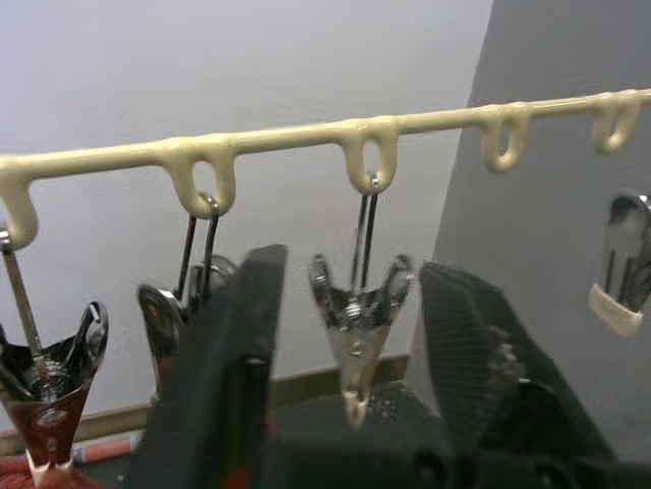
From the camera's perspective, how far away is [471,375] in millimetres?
73

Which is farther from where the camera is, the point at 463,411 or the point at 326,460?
the point at 463,411

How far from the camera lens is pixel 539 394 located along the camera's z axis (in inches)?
2.52

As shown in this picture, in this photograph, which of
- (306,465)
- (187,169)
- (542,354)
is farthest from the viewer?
(187,169)

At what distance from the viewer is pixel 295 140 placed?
0.127 m

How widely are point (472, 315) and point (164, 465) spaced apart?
57mm

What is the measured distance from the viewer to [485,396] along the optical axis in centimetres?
6.9

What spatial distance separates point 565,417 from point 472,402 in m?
0.015

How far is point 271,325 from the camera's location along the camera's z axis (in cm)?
7.2

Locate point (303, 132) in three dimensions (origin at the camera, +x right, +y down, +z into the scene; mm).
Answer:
(-7, -35, 127)

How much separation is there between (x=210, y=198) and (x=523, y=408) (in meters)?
0.104

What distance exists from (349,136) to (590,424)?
0.098m

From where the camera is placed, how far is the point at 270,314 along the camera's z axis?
73mm

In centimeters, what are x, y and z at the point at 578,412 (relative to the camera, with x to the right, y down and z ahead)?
(4.1, 2.7, 6.4)

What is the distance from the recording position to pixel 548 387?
0.211ft

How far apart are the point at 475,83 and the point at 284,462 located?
0.906 m

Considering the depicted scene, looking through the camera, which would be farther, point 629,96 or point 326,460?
point 629,96

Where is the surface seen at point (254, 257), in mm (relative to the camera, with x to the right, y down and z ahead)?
(-18, 3, 102)

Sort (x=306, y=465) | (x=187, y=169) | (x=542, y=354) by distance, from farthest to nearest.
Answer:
(x=187, y=169) > (x=542, y=354) > (x=306, y=465)

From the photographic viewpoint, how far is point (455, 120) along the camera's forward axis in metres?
0.136

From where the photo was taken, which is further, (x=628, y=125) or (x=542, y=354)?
(x=628, y=125)

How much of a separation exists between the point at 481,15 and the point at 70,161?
871 millimetres

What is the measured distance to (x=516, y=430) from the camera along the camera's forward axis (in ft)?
0.216
